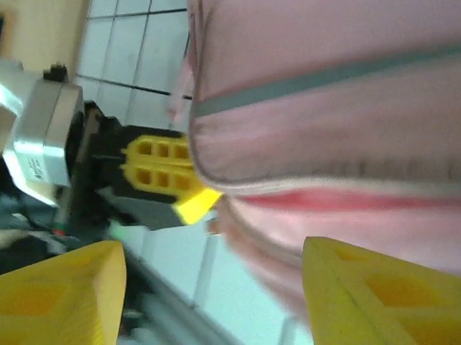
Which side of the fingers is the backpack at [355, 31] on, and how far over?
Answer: 7 cm to the right
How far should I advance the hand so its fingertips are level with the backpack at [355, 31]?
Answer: around 11 cm
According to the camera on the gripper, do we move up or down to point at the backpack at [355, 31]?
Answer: up
